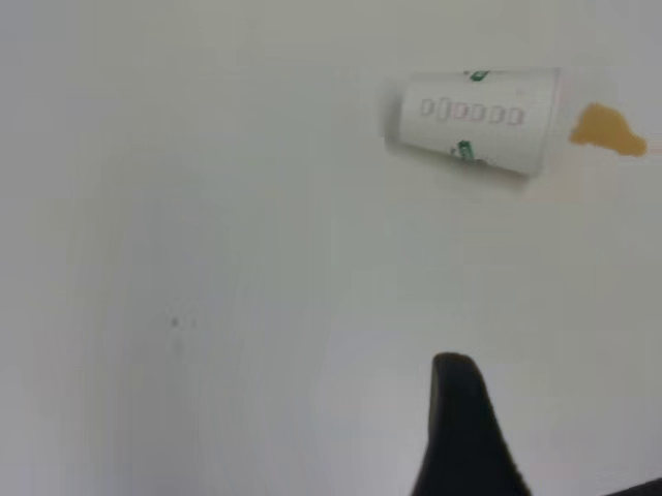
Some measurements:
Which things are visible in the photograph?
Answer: A paper cup, a brownish-yellow spill, a pale surface and a dark gripper finger.
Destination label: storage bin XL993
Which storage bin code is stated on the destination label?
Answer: XL993
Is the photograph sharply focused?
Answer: No, the photograph is somewhat soft and blurry.
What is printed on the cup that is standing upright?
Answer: The cup is not standing upright; it is lying on its side, with outlined characters and small green marks printed on it.
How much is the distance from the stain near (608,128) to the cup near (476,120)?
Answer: 17.4 cm
